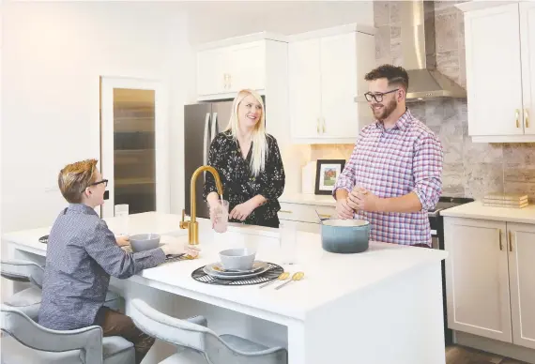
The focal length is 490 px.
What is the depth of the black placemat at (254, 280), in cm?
164.2
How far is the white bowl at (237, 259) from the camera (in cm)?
167.4
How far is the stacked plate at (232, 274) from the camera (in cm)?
166.6
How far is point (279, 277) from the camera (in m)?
1.608
